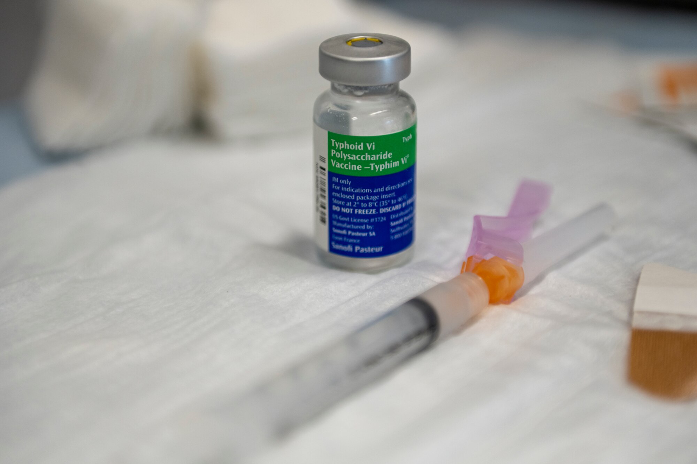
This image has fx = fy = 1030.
<question>Estimate the distance between the camera and the silver metal cap near (x=364, y=59).</question>
<answer>Around 21.6 centimetres.</answer>
<question>At what distance from the camera does the vial label near (x=364, y=192) appear?</question>
<answer>Around 22.9 centimetres.</answer>
<question>Depth of the green label section near (x=370, y=153) from the viewer?</question>
<answer>Around 22.6 centimetres.</answer>
<question>Please compute the straight-line distance between the vial label near (x=364, y=192) and the glass vial near (x=364, y=155).</question>
<answer>Around 0.9 centimetres.</answer>
<question>What's the z-distance of the glass vial near (x=364, y=155) from the camera?</question>
<answer>Around 22.6 centimetres.</answer>
